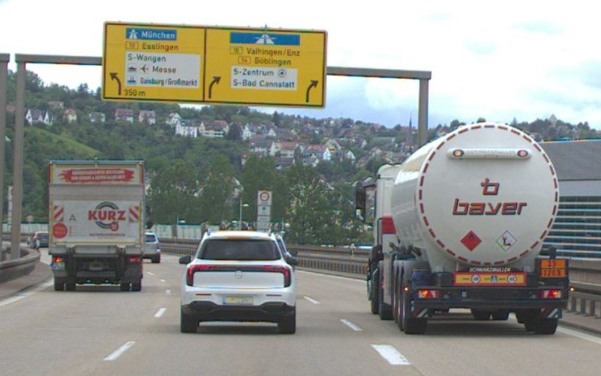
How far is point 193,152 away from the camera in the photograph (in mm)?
69463

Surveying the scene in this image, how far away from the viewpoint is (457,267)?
40900 mm

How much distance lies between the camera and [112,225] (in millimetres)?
69291

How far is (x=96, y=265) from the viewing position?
69.8m

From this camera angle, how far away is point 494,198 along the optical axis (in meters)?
40.1

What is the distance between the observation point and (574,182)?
40282 mm

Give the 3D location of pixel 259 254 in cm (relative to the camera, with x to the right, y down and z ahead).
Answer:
(-64, 104, 4067)

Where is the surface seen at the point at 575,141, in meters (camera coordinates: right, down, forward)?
(4.28, -0.71, 40.21)

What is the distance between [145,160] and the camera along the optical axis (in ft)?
227

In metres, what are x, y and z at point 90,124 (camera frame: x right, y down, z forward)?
(-5.59, -1.68, 69.30)

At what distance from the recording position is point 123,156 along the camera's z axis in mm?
69146

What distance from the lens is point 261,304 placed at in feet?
133
